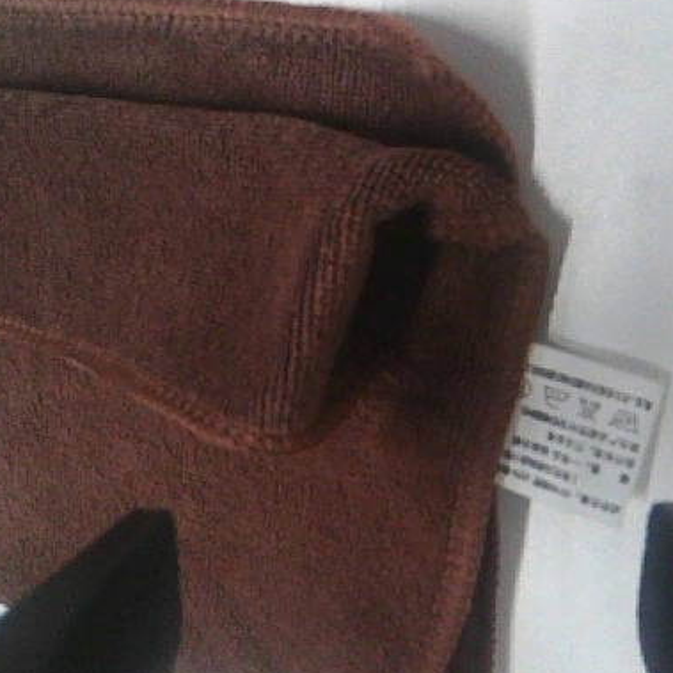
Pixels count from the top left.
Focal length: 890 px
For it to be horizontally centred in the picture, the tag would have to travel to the left.
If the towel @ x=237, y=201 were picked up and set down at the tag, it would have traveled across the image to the right.
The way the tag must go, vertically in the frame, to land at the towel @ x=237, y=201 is up.
